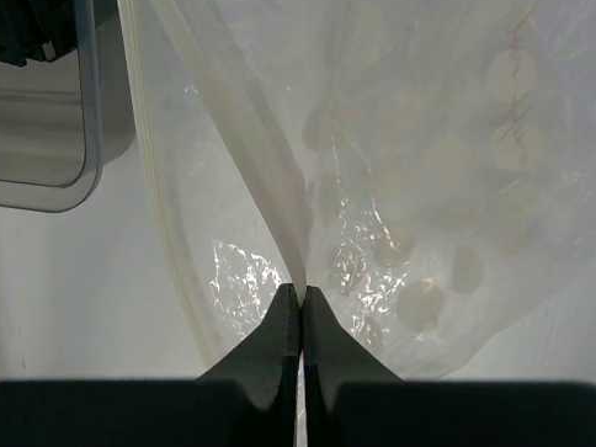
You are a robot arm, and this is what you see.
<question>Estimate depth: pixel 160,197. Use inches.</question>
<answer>14.9 in from the camera.</answer>
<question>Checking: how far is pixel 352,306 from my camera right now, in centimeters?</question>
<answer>Depth: 35.6 cm.</answer>
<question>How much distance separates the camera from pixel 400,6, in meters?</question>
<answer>Roughly 0.297 m.</answer>
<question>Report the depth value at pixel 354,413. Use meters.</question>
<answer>About 0.035 m from the camera.</answer>
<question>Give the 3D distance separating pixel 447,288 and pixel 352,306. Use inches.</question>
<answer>Roughly 2.7 in.</answer>
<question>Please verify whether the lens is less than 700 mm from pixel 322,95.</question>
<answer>yep</answer>
